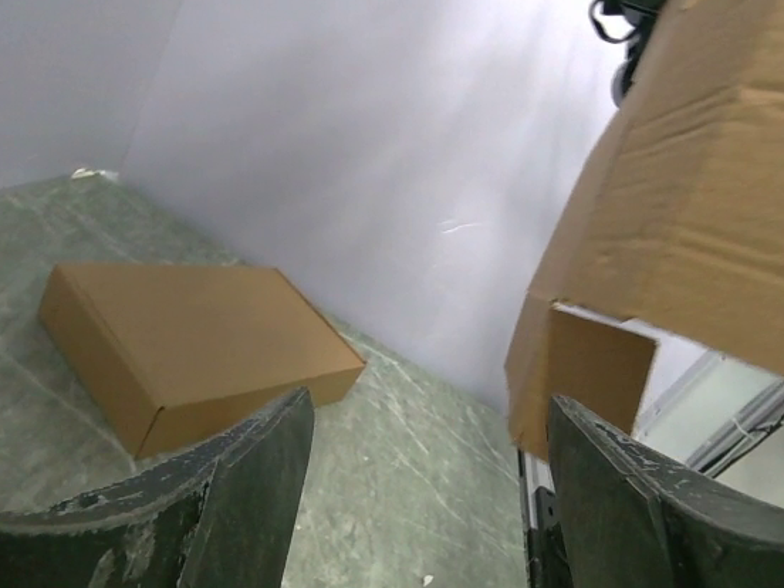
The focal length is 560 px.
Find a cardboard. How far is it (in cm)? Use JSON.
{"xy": [181, 350], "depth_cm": 48.3}
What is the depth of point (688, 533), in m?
0.070
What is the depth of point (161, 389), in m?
0.435
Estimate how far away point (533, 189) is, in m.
0.776
